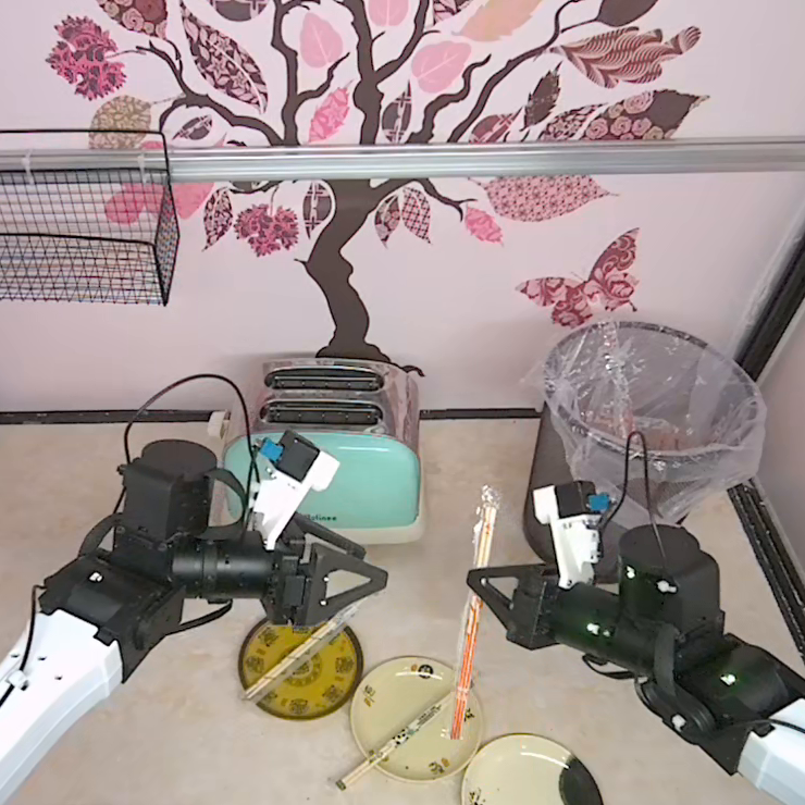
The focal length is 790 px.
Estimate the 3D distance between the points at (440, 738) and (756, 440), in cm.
47.6
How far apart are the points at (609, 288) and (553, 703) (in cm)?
59.5
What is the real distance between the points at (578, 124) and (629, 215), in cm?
15.9
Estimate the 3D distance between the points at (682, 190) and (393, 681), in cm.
72.2
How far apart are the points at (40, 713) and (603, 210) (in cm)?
91.2
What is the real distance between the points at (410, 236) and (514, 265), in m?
0.153
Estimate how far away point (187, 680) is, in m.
0.960
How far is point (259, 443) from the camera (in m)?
0.626
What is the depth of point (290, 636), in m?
0.985
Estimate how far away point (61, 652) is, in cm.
51.5
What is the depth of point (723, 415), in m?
0.927
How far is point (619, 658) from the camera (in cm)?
64.0
